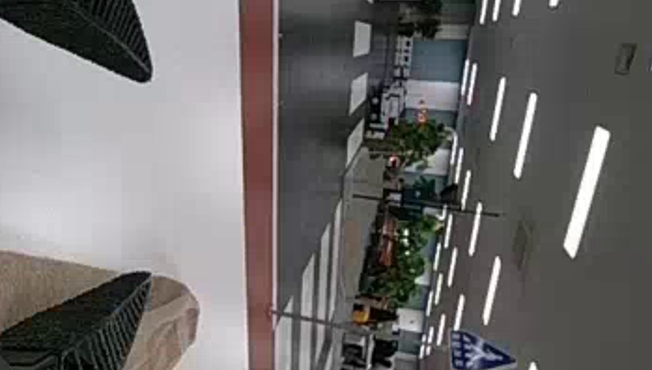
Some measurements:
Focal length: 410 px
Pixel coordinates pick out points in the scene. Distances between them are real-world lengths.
**If I drew a straight line from the spot at (350, 116) to the spot at (651, 40), how long would it be? No need to be exact.**
4.3 metres

**If I drew a straight line from the spot at (535, 199) to the spot at (563, 359), how long would it be? No need to be exact.**
2.1 metres

**If I drew a straight line from the spot at (561, 354) to the spot at (236, 200), how long would it be? No need to be exact.**
4.5 metres

